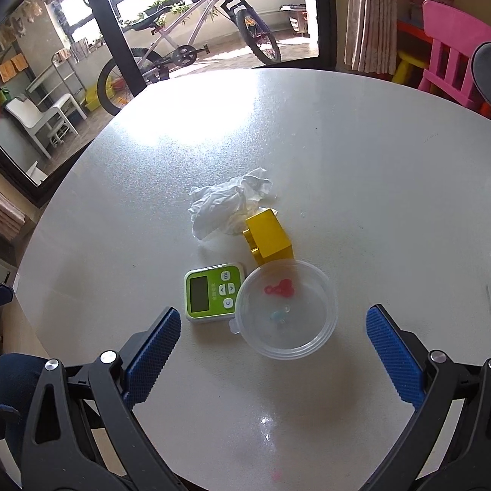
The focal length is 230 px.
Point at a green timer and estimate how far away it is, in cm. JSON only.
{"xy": [213, 293], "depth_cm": 15.7}
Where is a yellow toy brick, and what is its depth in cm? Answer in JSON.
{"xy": [270, 238], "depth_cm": 14.2}
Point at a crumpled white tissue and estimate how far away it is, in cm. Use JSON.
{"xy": [230, 206], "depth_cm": 15.8}
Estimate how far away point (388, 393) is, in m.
0.116
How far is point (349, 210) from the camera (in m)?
0.180
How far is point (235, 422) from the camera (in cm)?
12.2
